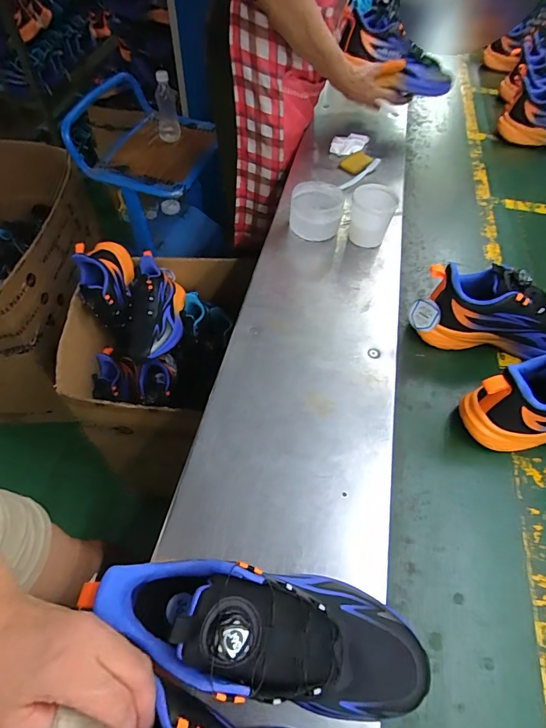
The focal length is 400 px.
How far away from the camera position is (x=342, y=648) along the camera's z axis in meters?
0.312

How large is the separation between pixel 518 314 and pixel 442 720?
458mm

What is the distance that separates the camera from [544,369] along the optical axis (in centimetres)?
48.0

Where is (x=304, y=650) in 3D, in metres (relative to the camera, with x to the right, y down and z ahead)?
(0.023, 0.210, 0.293)

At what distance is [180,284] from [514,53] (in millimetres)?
1189

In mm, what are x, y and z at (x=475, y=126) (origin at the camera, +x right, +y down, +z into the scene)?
(529, -620, 1040)

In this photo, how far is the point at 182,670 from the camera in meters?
0.275

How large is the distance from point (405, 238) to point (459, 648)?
625 millimetres

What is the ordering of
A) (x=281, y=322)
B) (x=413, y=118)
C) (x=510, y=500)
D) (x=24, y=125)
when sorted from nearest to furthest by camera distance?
(x=510, y=500), (x=281, y=322), (x=413, y=118), (x=24, y=125)

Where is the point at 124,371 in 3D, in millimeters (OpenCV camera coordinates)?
(-345, 17, 926)

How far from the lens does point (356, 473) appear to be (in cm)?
46.7

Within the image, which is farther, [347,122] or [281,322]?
[347,122]

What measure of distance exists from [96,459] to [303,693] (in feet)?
3.437

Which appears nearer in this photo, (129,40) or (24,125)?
(129,40)

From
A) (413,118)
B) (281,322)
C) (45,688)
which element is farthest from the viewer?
(413,118)

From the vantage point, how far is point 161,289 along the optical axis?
868 mm

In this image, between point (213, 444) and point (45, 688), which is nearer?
point (45, 688)

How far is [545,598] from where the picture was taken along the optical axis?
41.4cm

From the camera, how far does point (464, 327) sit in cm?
56.7

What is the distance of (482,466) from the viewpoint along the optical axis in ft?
1.638

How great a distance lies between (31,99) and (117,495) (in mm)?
1446

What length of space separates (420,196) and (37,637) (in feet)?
3.034

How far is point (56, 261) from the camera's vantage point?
40.60 inches
